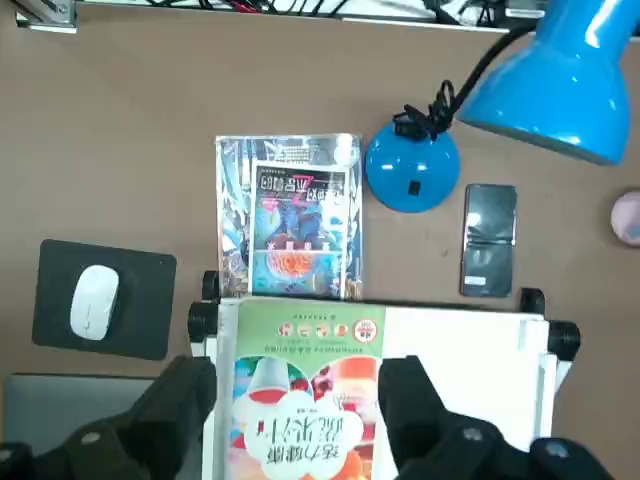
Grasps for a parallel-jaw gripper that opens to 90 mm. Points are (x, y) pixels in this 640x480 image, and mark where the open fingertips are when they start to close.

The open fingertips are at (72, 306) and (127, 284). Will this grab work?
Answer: Yes

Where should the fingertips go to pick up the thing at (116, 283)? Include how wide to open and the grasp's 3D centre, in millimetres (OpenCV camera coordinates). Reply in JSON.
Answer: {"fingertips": [[69, 299], [127, 311]], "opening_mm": 89, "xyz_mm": [-338, 92, 578]}

